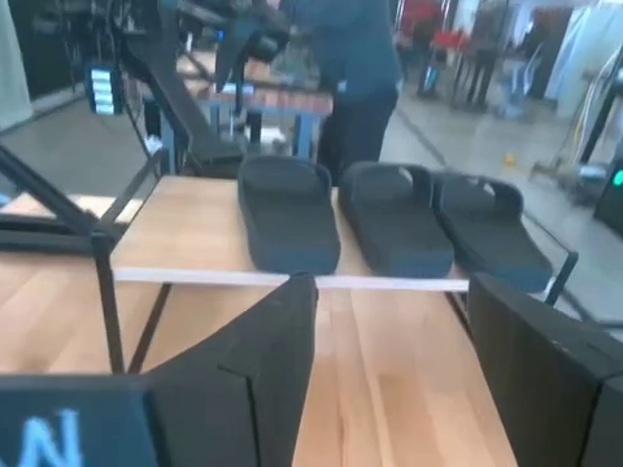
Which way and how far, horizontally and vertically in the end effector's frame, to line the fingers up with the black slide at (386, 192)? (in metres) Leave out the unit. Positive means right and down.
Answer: [0.028, 0.066]
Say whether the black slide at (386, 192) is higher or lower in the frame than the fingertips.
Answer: Higher
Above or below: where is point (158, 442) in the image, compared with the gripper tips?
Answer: Below
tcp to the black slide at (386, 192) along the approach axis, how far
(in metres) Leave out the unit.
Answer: 0.348
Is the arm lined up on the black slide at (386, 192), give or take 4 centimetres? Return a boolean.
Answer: False
